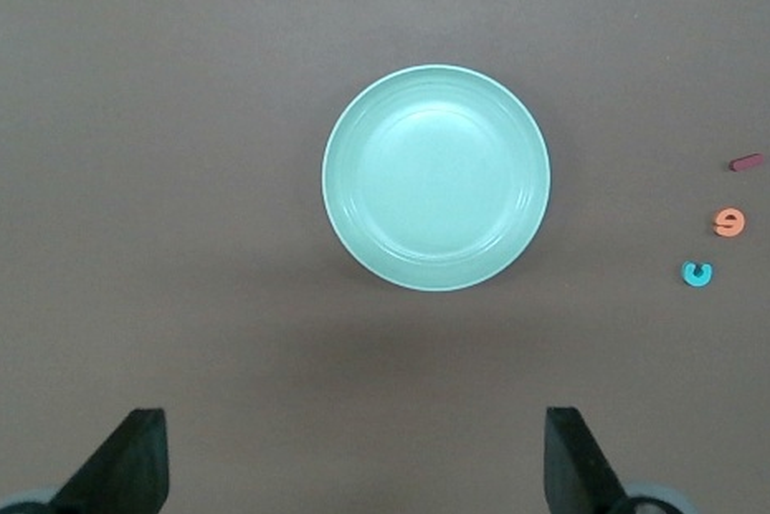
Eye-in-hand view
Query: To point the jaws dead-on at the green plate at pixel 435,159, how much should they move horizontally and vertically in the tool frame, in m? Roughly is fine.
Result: 0.04 metres to the right, 0.04 metres up
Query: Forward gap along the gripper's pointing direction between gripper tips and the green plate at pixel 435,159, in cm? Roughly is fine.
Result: 41 centimetres
